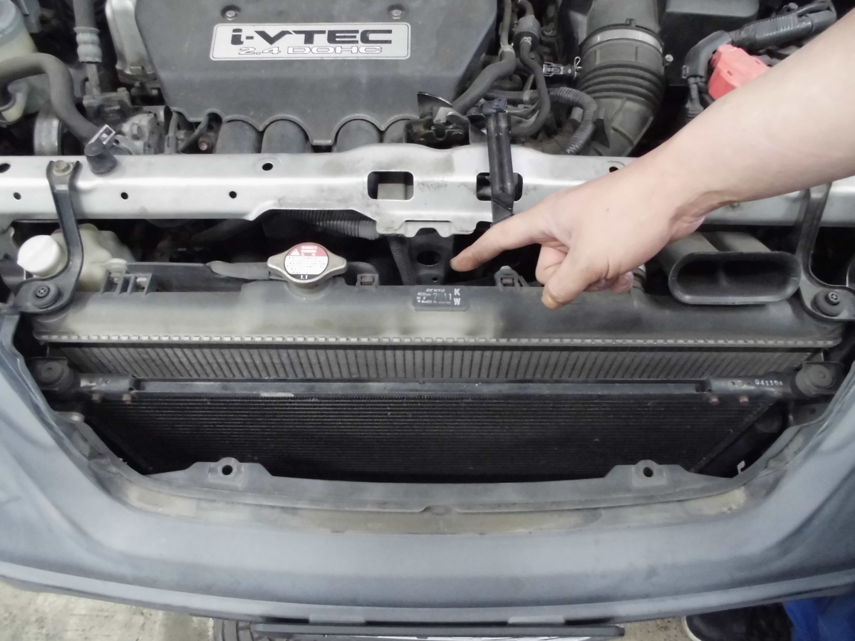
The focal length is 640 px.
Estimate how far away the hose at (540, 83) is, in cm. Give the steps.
Edges: (528, 38), (518, 137)
Real size: about 11.4 cm
Size in pixels = sqrt((528 - 518)^2 + (137 - 38)^2) = 100 px
Distance = focal length * real size / size in pixels = 640 * 11.4 / 100 = 73.0 cm
